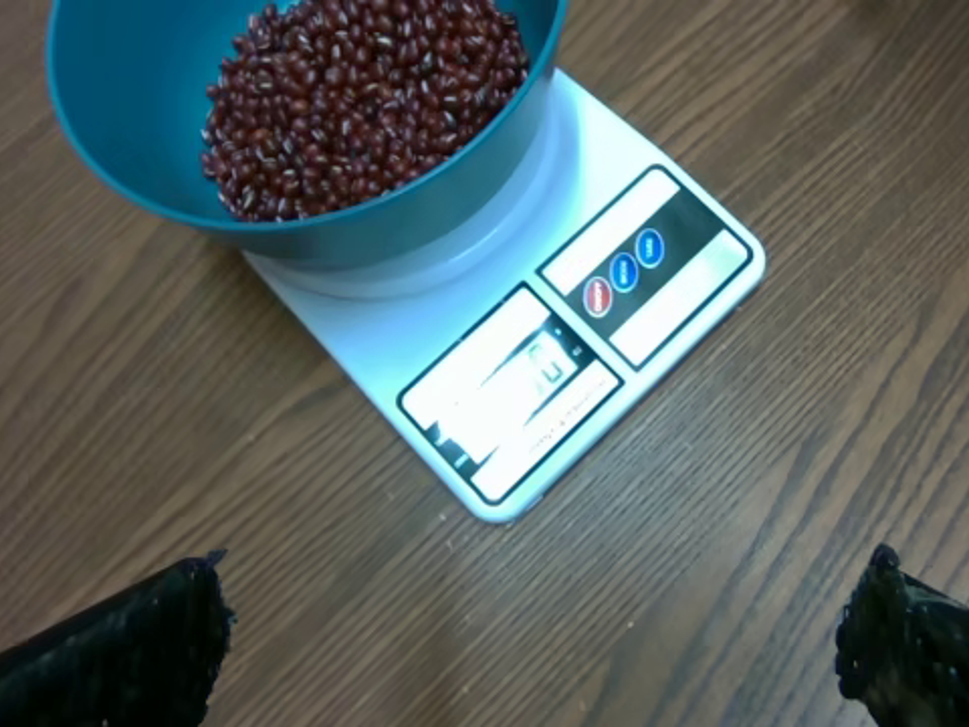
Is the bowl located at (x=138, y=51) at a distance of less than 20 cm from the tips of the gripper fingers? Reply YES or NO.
NO.
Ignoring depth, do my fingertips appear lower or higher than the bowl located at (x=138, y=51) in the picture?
Lower.
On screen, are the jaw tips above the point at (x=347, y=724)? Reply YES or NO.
YES.
